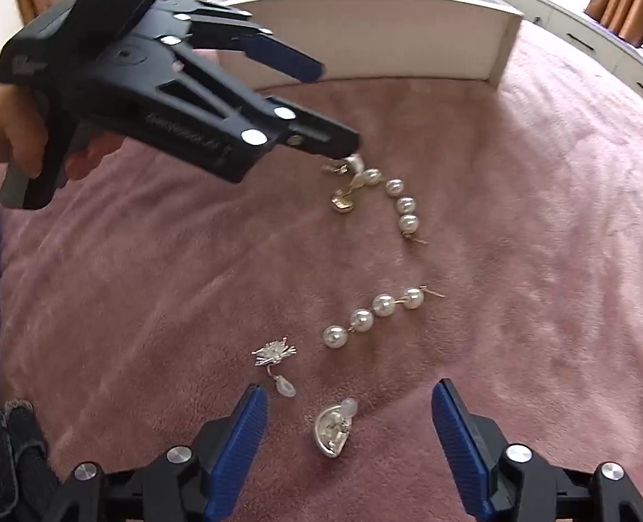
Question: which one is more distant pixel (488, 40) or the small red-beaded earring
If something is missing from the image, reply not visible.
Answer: not visible

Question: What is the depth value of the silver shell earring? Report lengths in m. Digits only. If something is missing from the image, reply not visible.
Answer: 0.142

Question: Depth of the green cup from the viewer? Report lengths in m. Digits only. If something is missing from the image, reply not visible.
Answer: not visible

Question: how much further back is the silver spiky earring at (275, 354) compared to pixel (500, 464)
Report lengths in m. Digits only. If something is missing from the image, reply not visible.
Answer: 0.102

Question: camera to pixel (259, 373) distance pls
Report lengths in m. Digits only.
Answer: 0.158

